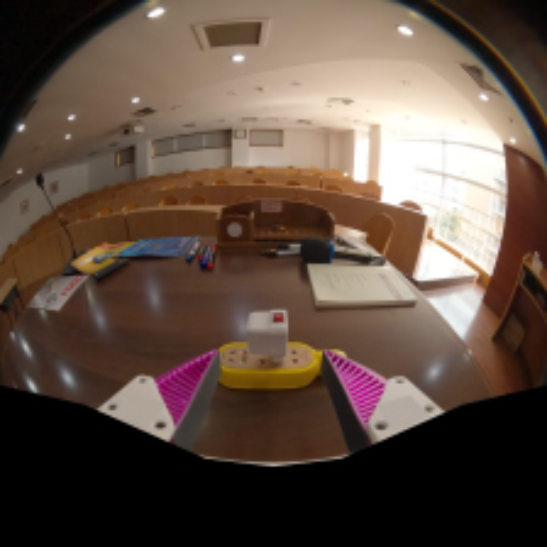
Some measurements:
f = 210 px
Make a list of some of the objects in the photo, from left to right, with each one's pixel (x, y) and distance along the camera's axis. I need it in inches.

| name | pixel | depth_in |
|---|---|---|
| wooden chair | [167, 201] | 128.6 |
| blue magazine | [174, 245] | 28.5 |
| wooden desk organizer | [247, 223] | 27.4 |
| white notebook | [333, 284] | 19.1 |
| wooden chair | [369, 186] | 135.9 |
| wooden chair | [379, 228] | 75.5 |

